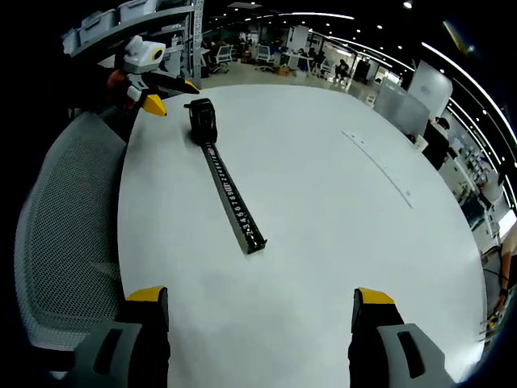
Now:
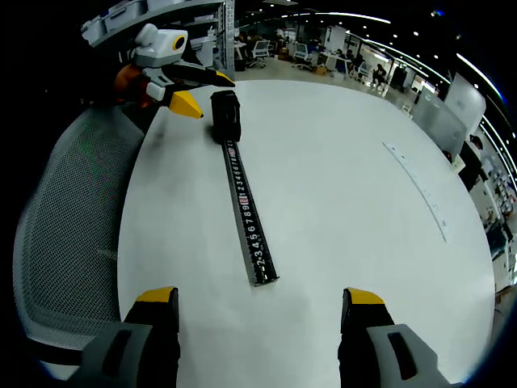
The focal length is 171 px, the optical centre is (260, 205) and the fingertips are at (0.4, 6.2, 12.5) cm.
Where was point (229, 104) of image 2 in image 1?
[205, 111]
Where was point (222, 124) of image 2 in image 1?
[200, 129]
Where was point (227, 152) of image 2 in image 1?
[207, 151]
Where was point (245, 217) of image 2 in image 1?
[234, 208]
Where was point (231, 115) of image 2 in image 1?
[208, 120]
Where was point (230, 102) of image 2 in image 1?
[207, 108]
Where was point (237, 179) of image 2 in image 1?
[220, 172]
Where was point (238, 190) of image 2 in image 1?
[222, 181]
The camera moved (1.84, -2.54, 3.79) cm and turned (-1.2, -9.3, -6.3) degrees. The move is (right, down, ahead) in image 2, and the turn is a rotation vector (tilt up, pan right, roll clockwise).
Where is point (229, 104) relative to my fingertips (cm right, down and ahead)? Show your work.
Match in image 1: (205, 111)
Lens distortion: too large to triangulate
Depth by eye ~ 24.4 cm
Right of the camera ~ -5.1 cm
Down from the camera ~ -16.6 cm
Offset = (right, down, depth) - fingertips = (-5.1, -16.6, 24.4) - (0.4, 6.2, 12.5) = (-5.5, -22.8, 11.9) cm
Between the fingers? no
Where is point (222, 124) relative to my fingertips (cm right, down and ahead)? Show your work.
Match in image 1: (200, 129)
Lens distortion: too large to triangulate
Depth by eye ~ 26.3 cm
Right of the camera ~ -6.4 cm
Down from the camera ~ -13.7 cm
Offset = (right, down, depth) - fingertips = (-6.4, -13.7, 26.3) - (0.4, 6.2, 12.5) = (-6.8, -19.9, 13.8) cm
Between the fingers? no
